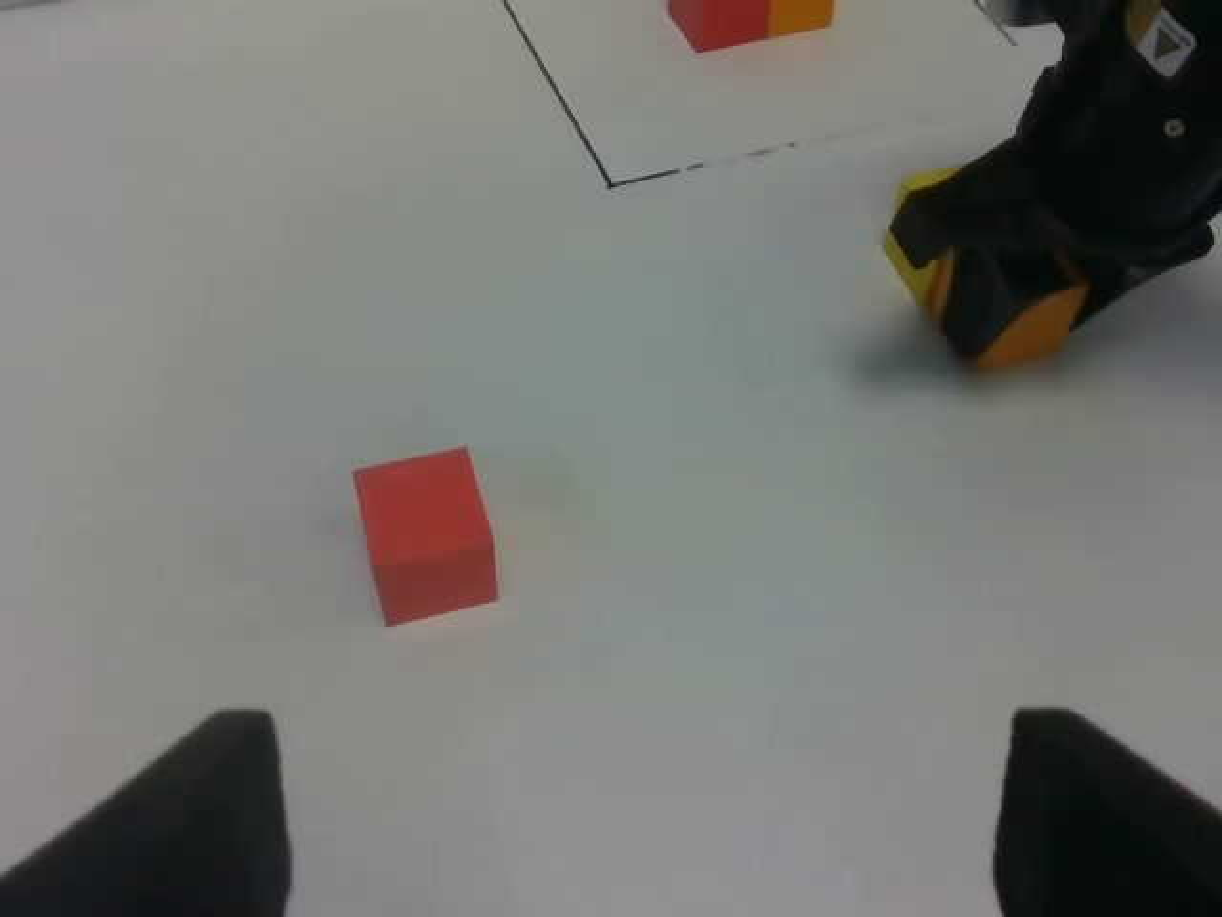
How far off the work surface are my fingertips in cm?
24.3 cm.
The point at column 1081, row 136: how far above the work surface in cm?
12.1 cm.
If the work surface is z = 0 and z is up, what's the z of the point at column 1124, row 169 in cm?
11.8 cm.
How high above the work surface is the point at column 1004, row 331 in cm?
2.9 cm.
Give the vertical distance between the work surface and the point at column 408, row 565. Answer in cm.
3.6 cm.
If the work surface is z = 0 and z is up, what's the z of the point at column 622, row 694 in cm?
0.0 cm.
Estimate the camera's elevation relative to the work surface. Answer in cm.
36.0 cm.
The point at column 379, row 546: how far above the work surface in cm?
4.0 cm.
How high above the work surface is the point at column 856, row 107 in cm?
0.0 cm.
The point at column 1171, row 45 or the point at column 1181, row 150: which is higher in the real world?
The point at column 1171, row 45.
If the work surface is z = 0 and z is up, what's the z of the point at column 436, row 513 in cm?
4.0 cm.
